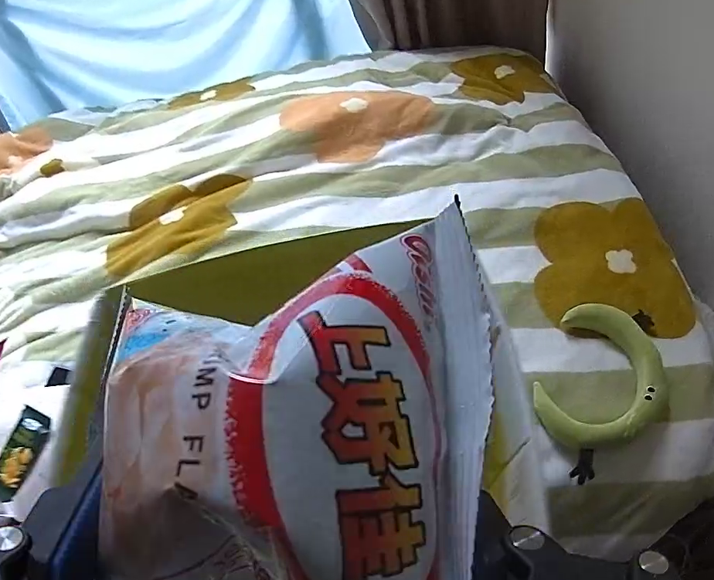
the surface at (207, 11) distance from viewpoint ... 118.2 cm
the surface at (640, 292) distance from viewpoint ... 57.0 cm
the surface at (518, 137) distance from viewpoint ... 78.9 cm
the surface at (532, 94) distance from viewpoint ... 87.8 cm
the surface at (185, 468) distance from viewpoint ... 7.5 cm
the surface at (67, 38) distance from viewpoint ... 113.3 cm
